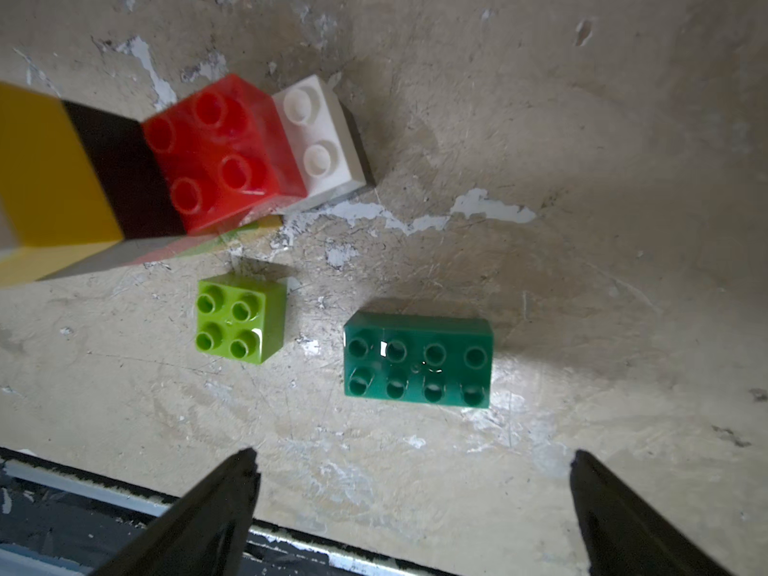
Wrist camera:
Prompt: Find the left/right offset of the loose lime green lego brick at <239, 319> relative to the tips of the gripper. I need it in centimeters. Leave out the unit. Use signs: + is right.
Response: -7.3

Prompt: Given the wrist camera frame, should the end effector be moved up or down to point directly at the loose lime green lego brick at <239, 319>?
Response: up

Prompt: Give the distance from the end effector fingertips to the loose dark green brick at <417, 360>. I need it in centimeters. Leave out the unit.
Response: 4.7

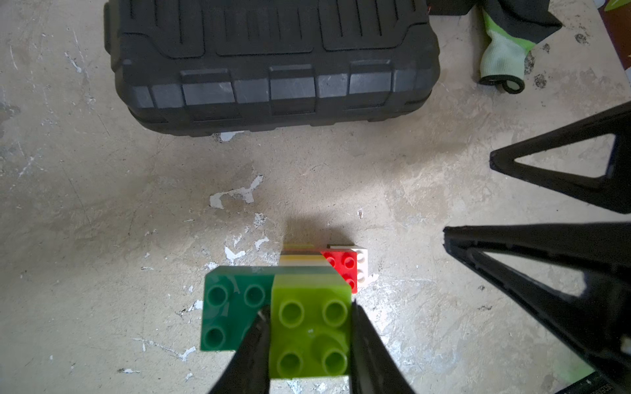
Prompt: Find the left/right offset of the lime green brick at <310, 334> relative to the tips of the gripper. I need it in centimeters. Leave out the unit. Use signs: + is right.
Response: -0.1

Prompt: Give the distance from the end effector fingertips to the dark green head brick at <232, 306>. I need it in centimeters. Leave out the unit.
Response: 3.7

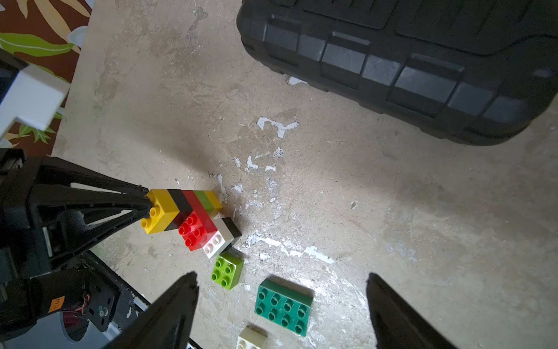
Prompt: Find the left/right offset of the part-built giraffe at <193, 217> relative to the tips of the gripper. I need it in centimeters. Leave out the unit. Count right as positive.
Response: -9.9

